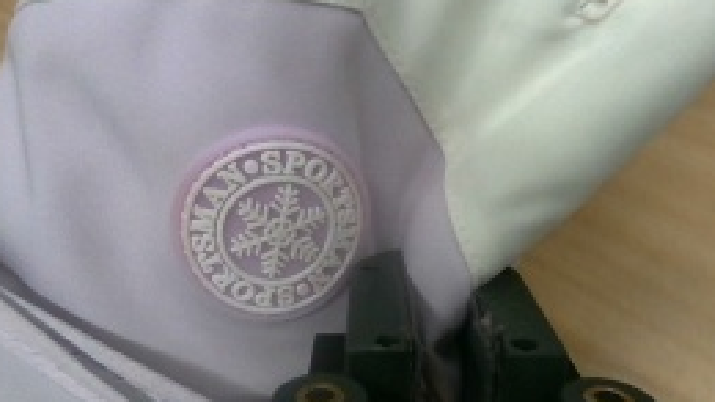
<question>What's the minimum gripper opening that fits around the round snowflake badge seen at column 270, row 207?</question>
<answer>Around 2.7 cm across.</answer>
